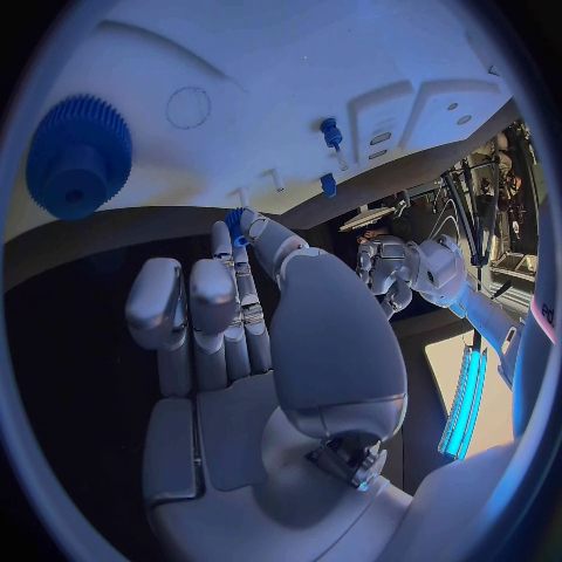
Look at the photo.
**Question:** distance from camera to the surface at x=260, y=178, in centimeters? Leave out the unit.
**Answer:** 15.0

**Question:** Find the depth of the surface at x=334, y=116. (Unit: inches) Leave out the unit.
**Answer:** 3.5

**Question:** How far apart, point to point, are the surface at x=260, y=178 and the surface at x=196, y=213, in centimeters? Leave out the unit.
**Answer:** 8.8

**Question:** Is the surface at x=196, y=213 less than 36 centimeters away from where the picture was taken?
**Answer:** yes

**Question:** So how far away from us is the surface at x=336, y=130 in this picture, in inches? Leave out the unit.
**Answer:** 3.7

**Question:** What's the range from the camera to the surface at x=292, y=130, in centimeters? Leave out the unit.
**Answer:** 9.7

